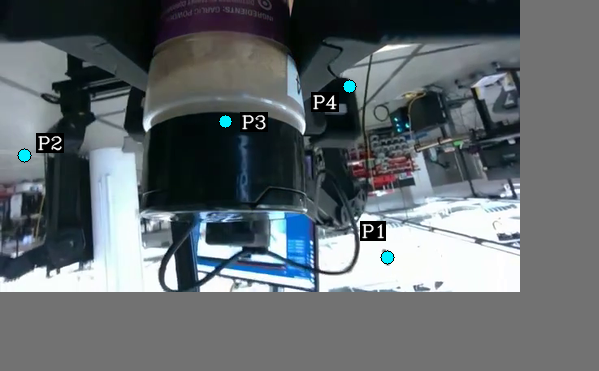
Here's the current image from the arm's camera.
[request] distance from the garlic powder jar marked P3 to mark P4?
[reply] Around 19 cm.
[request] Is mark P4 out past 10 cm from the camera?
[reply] Yes.
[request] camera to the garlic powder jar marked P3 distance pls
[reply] Around 6 cm.
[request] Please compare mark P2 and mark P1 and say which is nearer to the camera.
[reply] Mark P2.
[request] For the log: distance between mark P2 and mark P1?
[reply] Around 584 cm.
